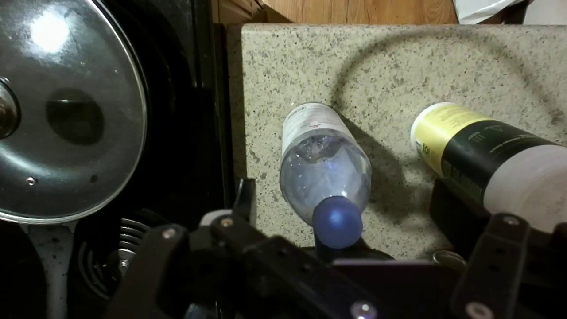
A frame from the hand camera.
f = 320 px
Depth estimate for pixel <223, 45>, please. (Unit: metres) 0.398 metres
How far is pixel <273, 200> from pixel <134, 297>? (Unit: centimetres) 39.3 centimetres
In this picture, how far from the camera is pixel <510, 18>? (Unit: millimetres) 1045 millimetres
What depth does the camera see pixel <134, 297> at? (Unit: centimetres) 8.1 centimetres
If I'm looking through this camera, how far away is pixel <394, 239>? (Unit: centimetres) 50.0 centimetres
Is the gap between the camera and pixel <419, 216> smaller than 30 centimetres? no
